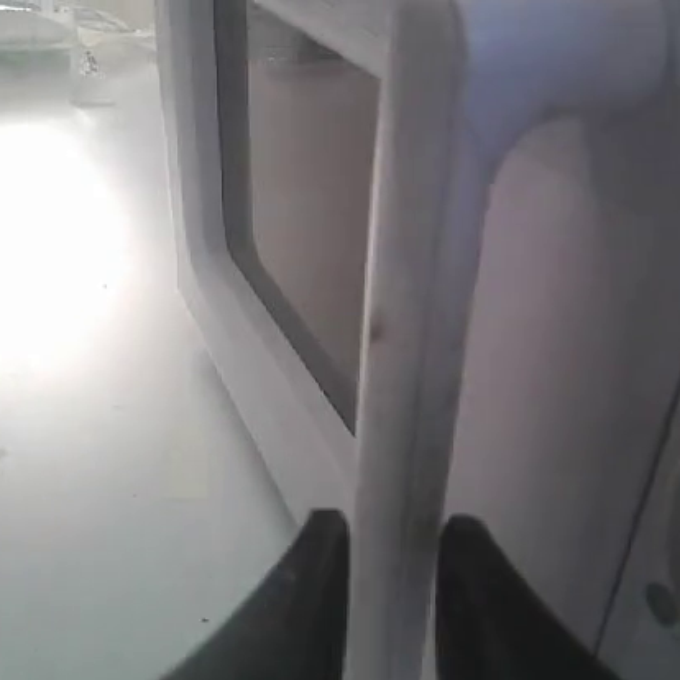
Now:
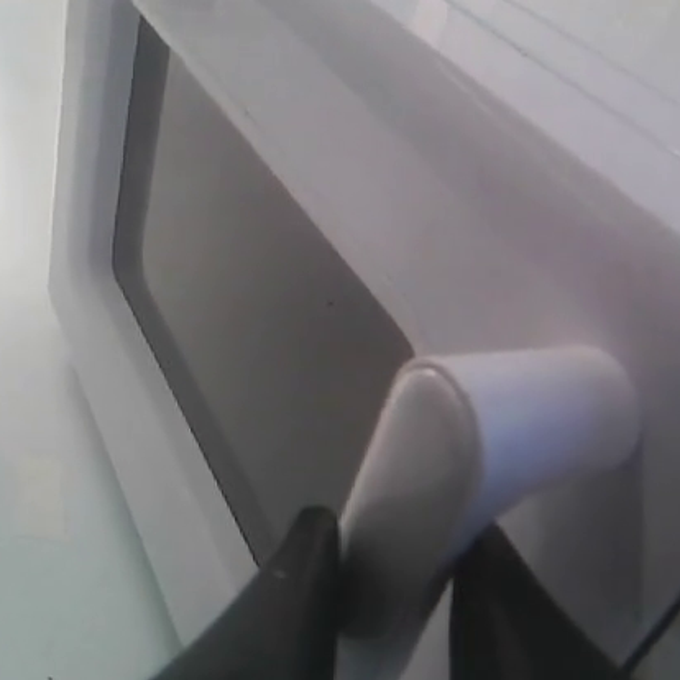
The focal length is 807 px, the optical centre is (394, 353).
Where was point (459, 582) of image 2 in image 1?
on the gripper
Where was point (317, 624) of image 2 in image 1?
on the gripper
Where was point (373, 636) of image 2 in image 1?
on the gripper
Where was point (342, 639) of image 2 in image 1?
on the gripper
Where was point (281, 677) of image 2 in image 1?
on the gripper
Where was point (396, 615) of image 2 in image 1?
on the gripper
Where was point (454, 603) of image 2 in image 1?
on the gripper
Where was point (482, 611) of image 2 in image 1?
on the gripper
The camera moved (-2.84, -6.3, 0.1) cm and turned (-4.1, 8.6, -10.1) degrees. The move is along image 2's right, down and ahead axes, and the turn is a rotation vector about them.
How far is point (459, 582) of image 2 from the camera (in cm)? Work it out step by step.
Same point in image 1: it moves with the camera, so can't triangulate
Depth by eye ≈ 9.6 cm
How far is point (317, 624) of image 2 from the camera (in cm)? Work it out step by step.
Same point in image 1: it moves with the camera, so can't triangulate
Depth by eye ≈ 8.4 cm
